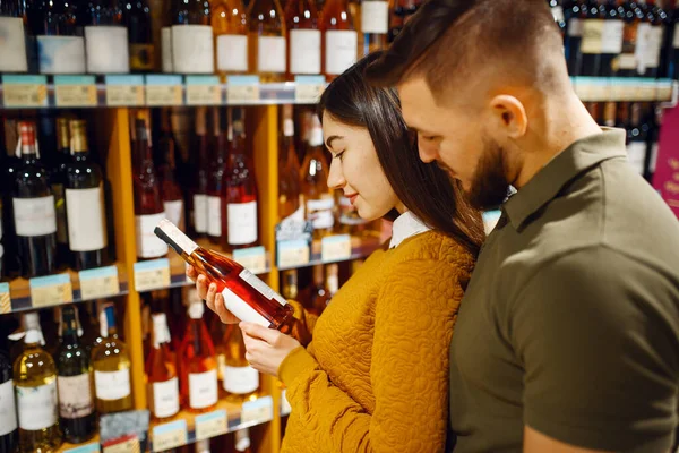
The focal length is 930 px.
**Tell me the width of the woman in the real world. [m] Just the number.**
0.42

**Width across the price tag at (75, 91), please. [m] Just the number.**
0.08

**How far does the wine bottle at (34, 210) extend at its longest in m? Just the number.**
0.30

**Estimate the distance between the camera and the polo shirt collar at (564, 172). [m] Just the number.**
1.18

**What's the distance to the woman from the camera position in m? Just the number.**
1.36

**Work out how long the wine bottle label at (86, 219) is. [m] Just the number.**
0.12

**gripper aperture needed for the wine bottle label at (86, 219) in m? Just the number.**
0.07

**Estimate the wine bottle at (34, 210)'s real width, not how big it looks in the image. [m] Just the number.**
0.08

